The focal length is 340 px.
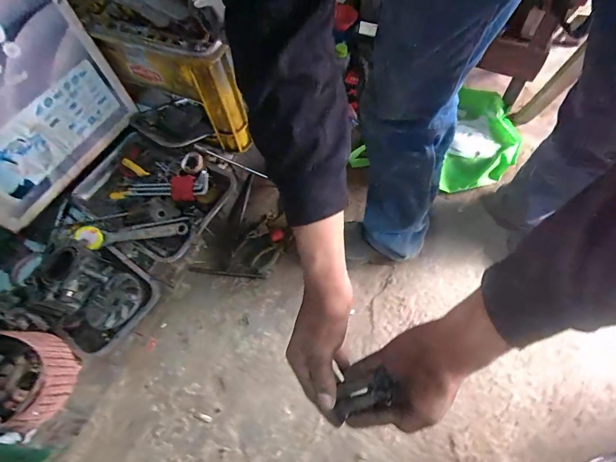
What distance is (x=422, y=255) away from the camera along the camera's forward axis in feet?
2.82

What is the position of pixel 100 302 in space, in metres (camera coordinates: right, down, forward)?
(-0.398, 0.137, 0.652)

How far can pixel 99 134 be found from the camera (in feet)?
2.66

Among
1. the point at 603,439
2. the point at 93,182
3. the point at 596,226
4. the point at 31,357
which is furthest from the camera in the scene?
the point at 93,182

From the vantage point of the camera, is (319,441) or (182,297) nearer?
(319,441)

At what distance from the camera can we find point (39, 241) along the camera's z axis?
77.2 centimetres

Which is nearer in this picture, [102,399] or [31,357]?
[31,357]

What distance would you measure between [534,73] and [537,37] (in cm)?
8.4

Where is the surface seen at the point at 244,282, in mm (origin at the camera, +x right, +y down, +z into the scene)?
(-155, 125, 832)

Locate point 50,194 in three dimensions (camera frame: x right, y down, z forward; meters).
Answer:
(-0.569, -0.081, 0.752)

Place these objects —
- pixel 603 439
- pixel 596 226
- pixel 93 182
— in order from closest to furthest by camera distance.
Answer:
pixel 596 226
pixel 603 439
pixel 93 182

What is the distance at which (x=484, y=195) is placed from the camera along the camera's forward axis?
0.91m

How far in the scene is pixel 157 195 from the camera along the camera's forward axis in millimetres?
777

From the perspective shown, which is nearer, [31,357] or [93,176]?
[31,357]

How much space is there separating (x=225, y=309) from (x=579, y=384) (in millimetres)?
782

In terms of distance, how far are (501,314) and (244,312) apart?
24.62 inches

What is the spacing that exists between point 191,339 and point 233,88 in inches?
22.42

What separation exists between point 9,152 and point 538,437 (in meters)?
1.17

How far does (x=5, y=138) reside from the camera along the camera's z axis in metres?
0.64

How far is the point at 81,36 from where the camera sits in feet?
2.33

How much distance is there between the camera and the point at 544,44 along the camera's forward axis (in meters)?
0.86

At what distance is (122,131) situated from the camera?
2.810ft

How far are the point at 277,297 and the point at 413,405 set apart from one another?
0.52 meters
